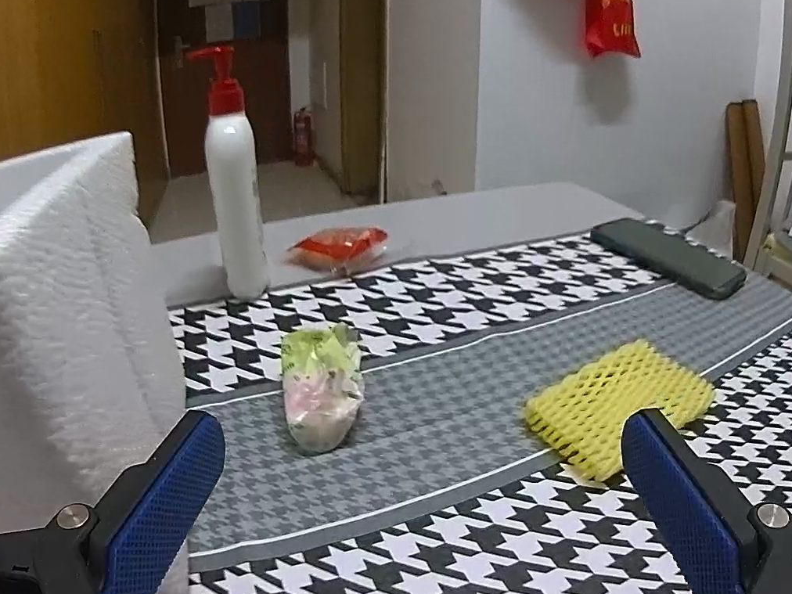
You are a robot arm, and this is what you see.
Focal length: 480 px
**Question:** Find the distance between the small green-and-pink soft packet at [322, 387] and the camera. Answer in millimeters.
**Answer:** About 243 mm from the camera.

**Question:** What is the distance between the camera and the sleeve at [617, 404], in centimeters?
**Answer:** That's 24.9 cm.

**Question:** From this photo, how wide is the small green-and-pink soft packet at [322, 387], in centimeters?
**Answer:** Best guess: 4.2 cm.

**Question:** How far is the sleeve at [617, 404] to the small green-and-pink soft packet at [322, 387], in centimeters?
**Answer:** Just about 16.3 cm.

